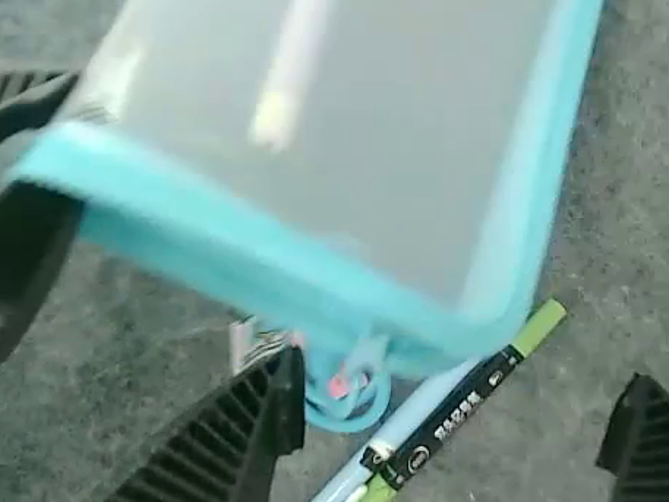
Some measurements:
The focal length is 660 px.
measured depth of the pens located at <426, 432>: 26.3 cm
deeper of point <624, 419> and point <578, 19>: point <578, 19>
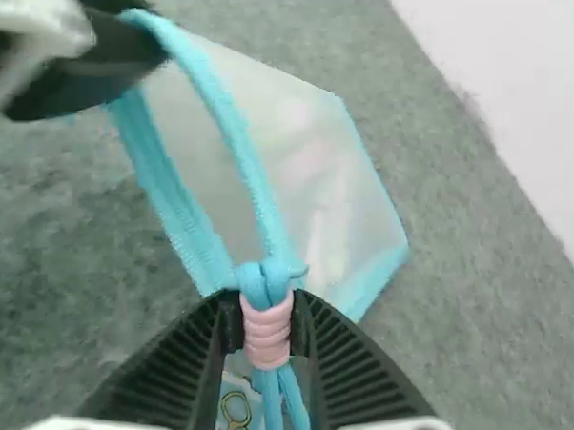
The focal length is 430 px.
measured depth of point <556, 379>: 33.4 cm
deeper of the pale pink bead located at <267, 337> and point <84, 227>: point <84, 227>
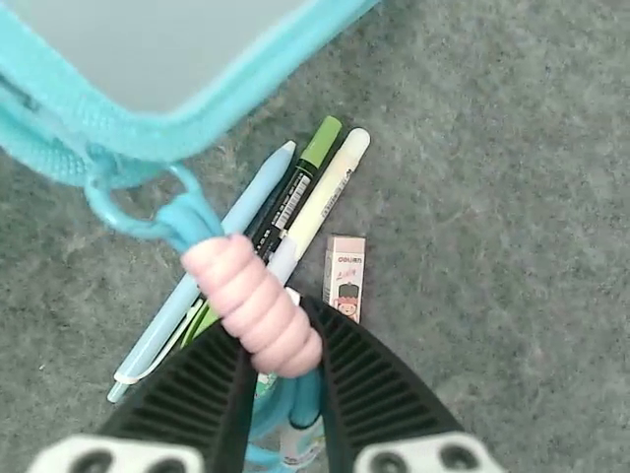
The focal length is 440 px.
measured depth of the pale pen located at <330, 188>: 21.2 cm
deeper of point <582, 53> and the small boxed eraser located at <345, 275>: point <582, 53>
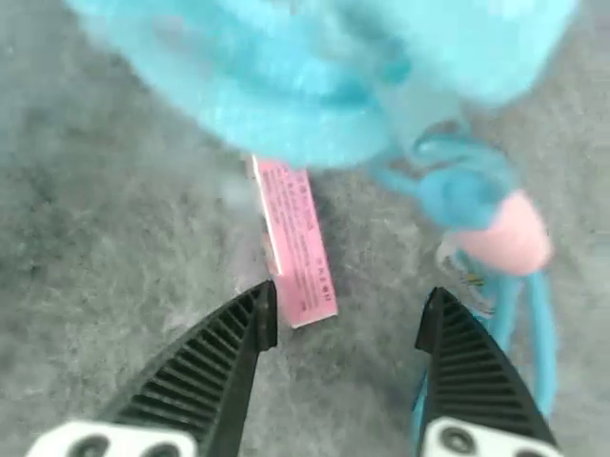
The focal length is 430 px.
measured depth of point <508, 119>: 15.8 cm
